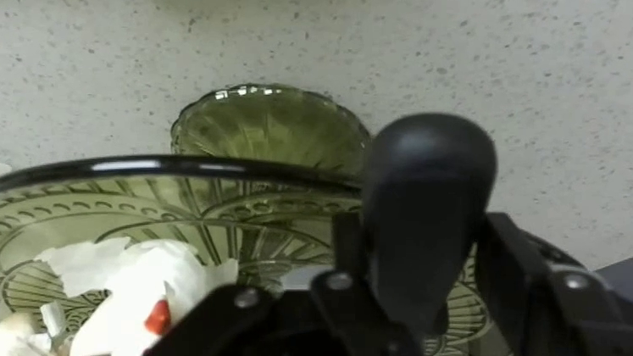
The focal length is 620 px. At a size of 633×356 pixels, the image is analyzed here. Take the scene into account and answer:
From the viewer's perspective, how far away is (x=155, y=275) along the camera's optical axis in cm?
19.9

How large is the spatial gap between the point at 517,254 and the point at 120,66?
0.23 metres

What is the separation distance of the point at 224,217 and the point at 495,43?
0.521ft

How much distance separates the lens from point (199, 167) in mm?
162

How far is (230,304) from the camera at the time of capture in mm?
115

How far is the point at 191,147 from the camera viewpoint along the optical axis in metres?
0.34

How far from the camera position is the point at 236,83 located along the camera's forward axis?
0.31 metres

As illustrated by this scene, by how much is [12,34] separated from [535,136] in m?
0.27

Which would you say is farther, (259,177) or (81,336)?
(81,336)

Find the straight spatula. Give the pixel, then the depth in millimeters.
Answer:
(430, 166), 133 millimeters

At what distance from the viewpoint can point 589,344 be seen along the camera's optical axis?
0.321ft

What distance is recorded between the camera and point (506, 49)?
0.938 feet

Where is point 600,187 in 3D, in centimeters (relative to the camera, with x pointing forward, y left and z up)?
(37.4, -16.8, -0.6)

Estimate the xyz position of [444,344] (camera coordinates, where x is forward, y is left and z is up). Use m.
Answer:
(0.284, -0.058, -0.076)

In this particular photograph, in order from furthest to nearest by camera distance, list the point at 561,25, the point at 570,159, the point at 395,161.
the point at 570,159 > the point at 561,25 > the point at 395,161

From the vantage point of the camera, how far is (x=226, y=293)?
119 millimetres

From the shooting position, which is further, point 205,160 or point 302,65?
point 302,65

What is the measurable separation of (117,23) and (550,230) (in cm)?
30.0
